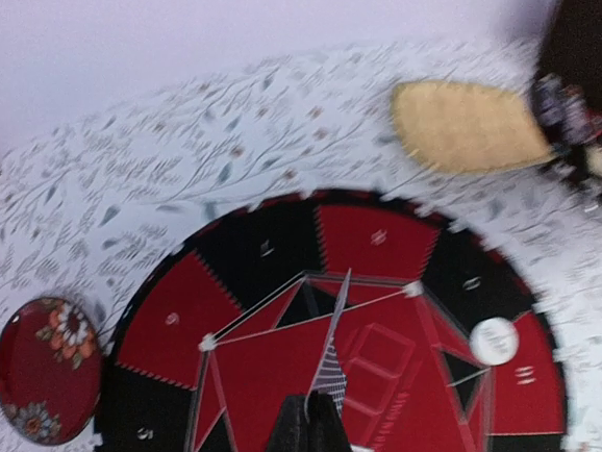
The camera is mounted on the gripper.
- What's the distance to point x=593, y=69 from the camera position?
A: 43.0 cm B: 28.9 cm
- A
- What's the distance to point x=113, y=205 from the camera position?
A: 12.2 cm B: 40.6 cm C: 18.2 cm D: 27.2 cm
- B
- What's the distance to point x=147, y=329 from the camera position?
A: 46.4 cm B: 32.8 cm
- B
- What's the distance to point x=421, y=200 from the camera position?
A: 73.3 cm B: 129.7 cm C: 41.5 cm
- C
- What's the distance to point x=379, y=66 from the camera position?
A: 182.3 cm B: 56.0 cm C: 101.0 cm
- B
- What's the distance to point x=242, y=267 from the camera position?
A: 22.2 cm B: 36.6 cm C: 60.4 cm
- B
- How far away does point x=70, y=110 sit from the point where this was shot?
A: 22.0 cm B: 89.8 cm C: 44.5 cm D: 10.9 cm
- C
